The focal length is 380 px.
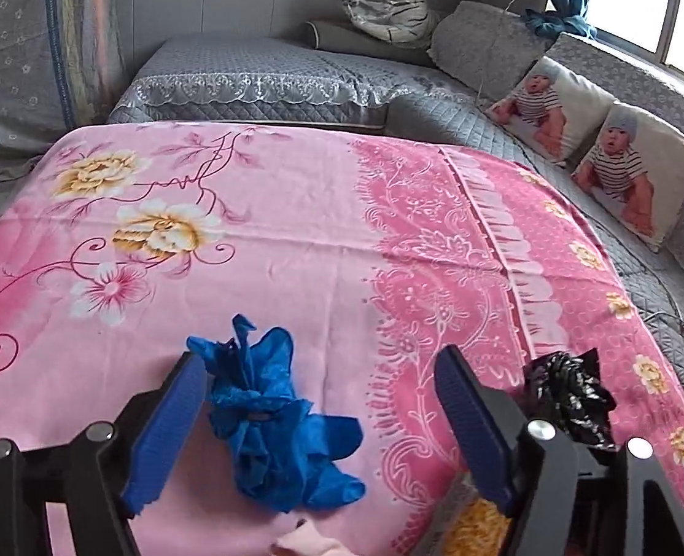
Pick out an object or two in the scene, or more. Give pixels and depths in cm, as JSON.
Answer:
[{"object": "grey sofa", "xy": [269, 78], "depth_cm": 113.7}, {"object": "pink flowered cloth", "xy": [295, 233], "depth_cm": 32.2}, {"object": "crumpled blue glove", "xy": [269, 417], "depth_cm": 17.7}]

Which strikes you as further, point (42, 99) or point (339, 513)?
point (42, 99)

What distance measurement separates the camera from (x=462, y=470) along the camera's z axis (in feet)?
0.625

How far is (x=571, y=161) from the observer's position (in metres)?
1.053

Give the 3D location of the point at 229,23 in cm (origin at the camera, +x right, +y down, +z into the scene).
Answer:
(-60.6, -140.6, 168.1)

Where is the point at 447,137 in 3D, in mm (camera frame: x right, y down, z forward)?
(308, -396, 1001)

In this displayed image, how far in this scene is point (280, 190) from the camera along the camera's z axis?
0.364m

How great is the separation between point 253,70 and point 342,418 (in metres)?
1.270

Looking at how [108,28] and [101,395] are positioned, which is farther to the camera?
[108,28]

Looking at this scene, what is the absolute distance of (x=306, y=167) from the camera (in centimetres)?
40.1

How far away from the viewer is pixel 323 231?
0.331m

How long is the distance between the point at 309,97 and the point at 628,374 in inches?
48.04

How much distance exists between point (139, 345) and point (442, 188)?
35.3 cm

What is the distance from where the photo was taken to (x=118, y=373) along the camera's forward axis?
19.8cm

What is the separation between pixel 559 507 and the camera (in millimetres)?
50

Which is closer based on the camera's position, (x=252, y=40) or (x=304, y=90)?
(x=304, y=90)

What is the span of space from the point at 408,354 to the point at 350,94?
1.203 meters

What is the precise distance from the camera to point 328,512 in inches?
6.65
